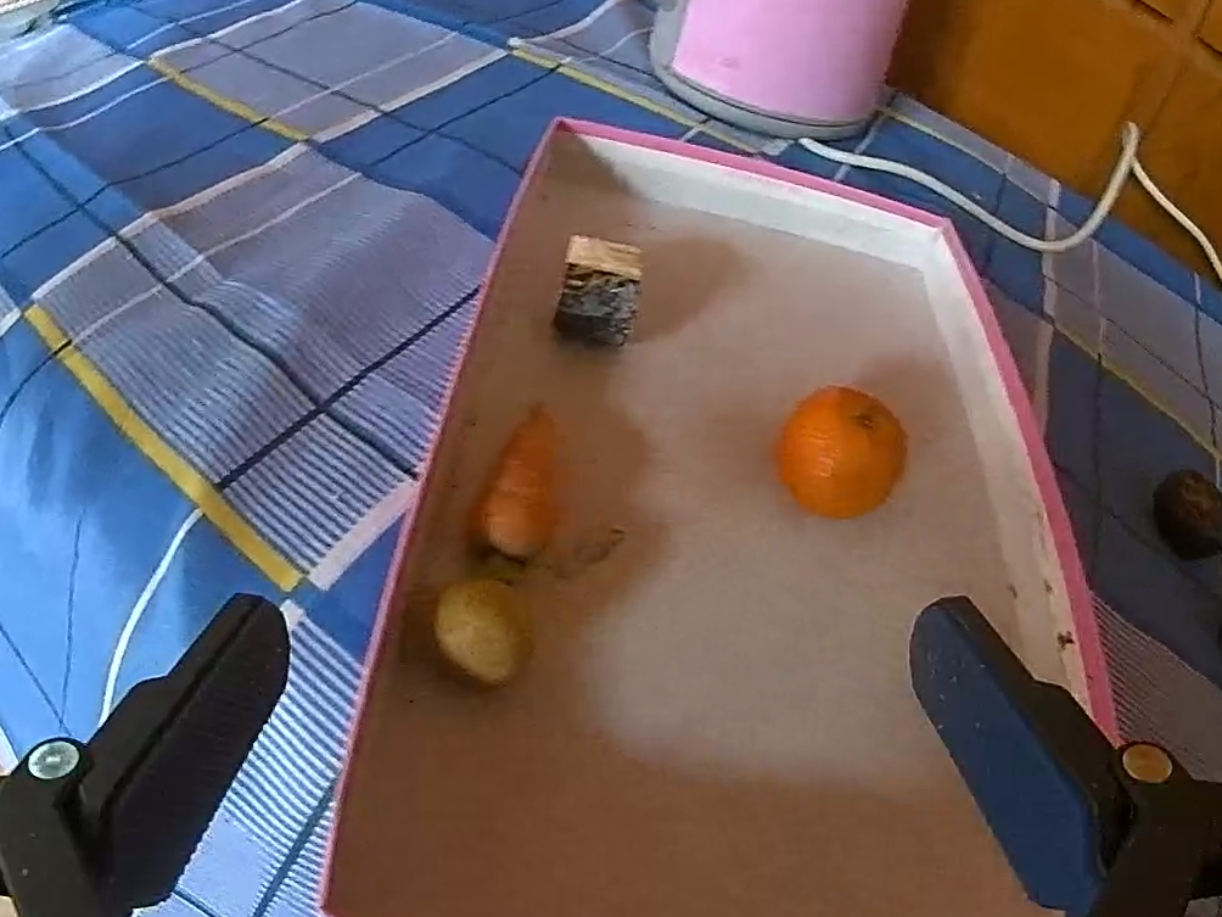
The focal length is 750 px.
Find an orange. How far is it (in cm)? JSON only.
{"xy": [844, 445], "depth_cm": 19.8}
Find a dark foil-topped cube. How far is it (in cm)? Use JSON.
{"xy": [600, 274], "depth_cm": 23.2}
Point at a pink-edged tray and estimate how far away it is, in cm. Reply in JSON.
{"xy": [715, 797], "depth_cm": 15.5}
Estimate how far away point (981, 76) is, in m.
0.475
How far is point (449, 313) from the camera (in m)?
0.256
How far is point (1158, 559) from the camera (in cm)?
23.9
